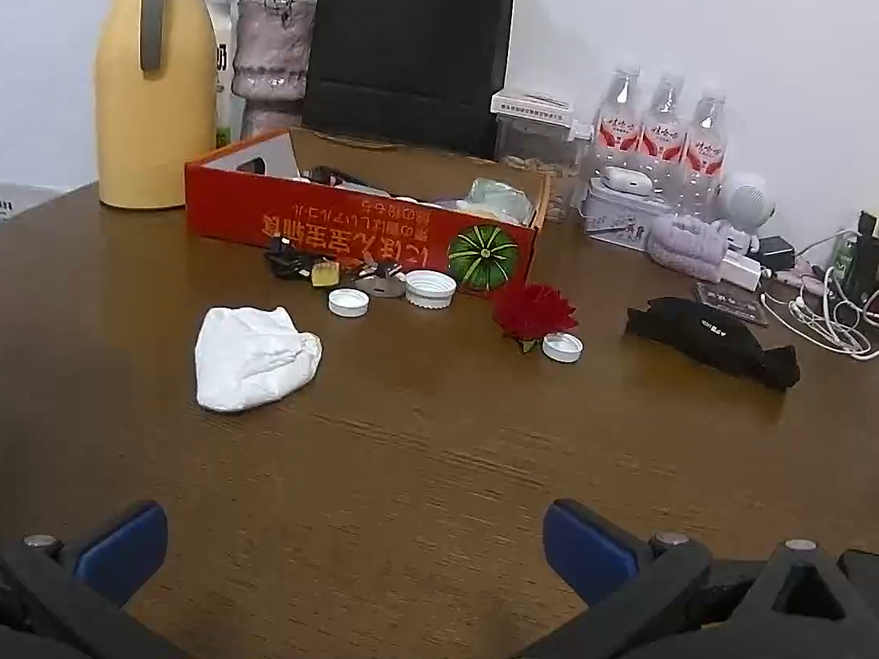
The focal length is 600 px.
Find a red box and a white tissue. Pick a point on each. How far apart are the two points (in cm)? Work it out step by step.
Red box: pixel (233, 203), depth: about 52.1 cm
White tissue: pixel (250, 354), depth: about 36.3 cm
Offset across the image: about 14.9 cm
Depth offset = 52.1 - 36.3 = 15.8 cm
Distance = sqrt(offset across the image^2 + depth offset^2) = sqrt(14.9^2 + 15.8^2) = 21.7 cm
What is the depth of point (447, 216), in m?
0.461
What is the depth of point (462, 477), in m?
0.308
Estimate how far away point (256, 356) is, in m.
0.361
